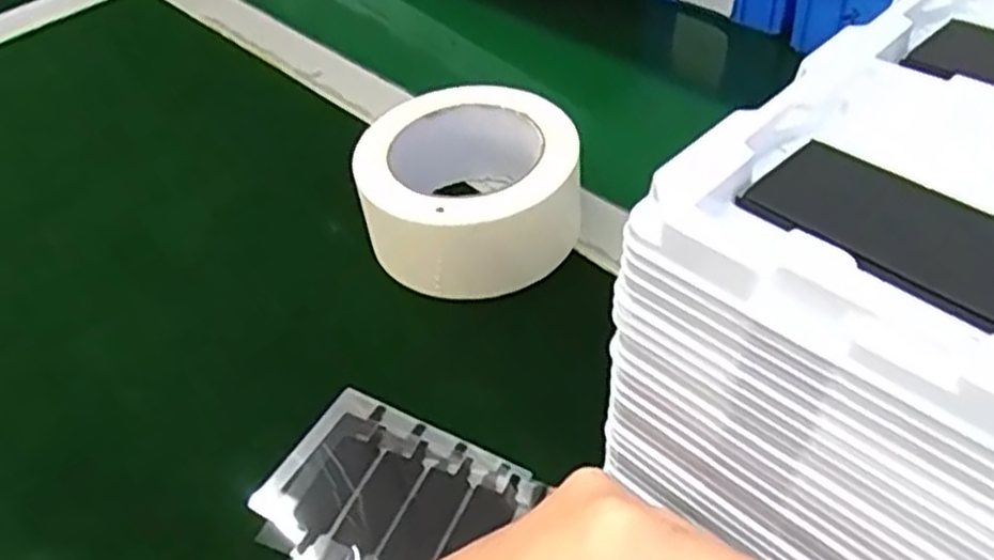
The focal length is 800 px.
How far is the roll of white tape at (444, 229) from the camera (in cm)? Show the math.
Edge pixels: (352, 177), (580, 177)
Actual size ≈ 11.6 cm
Size in the image = 580 - 352 = 228 px
Distance from the camera = focal length * actual size / size in the image = 800 * 11.6 / 228 = 40.7 cm
